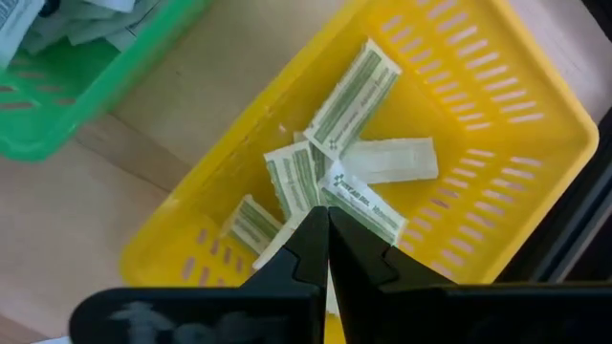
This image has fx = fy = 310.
- Depth to the yellow bin, please. Measure in mm. Roughly is fine.
- 145 millimeters from the camera.
- How much is the width of the small white packet near (392, 161)? Measure in mm. Roughly is fine.
- Just about 22 millimeters.
- Determine the distance from the yellow bin near (481, 96) to the small white packet near (392, 161). Measure in mm. Roughly is fine.
- Around 51 millimeters, point to point.
